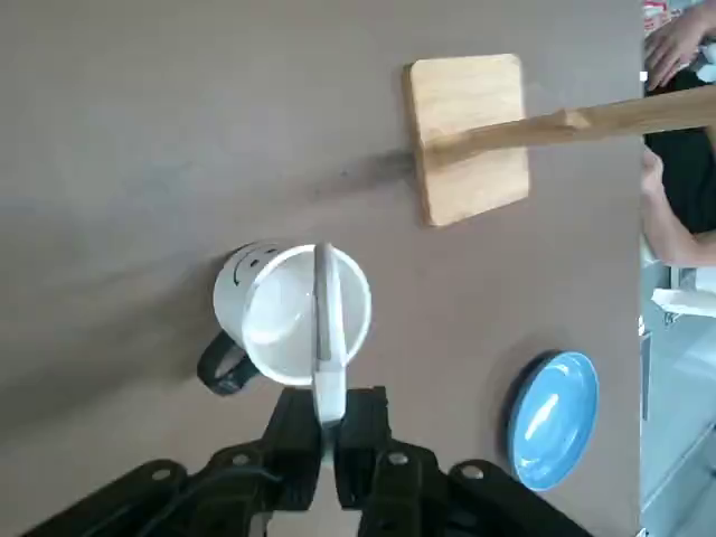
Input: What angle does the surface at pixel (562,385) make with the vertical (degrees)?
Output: Around 83°
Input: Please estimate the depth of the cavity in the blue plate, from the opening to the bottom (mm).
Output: Around 18 millimetres
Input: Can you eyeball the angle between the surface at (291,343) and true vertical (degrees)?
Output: Around 5°
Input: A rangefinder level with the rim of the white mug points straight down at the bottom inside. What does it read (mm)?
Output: Around 80 millimetres
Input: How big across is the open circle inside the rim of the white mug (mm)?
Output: Around 89 millimetres
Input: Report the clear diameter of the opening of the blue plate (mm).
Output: Around 181 millimetres
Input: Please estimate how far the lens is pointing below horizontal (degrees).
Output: Around 56°
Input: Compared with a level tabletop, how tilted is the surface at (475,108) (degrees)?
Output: Around 1°
